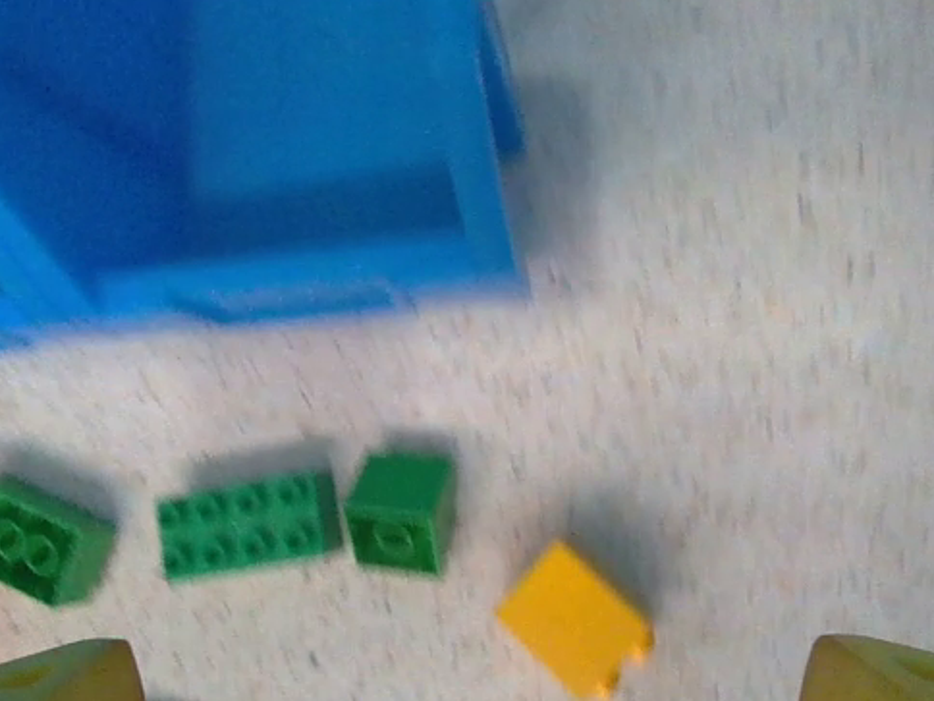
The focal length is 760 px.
Q1. If the gripper's lateral error is its position minus the green lego at column 2, row 528's, with rightward positive in the camera view, is that error negative or positive?
A1. Positive

Q2. If the robot visits the glossy green brick at column 282, row 518 first and then the green lego at column 2, row 528, which way does it travel between them, left or right?
A2. Left

Q3. Would 'it's to the right of the small yellow cube at column 568, row 618' be a correct hint for locating the glossy green brick at column 282, row 518 in this photo?
A3. No

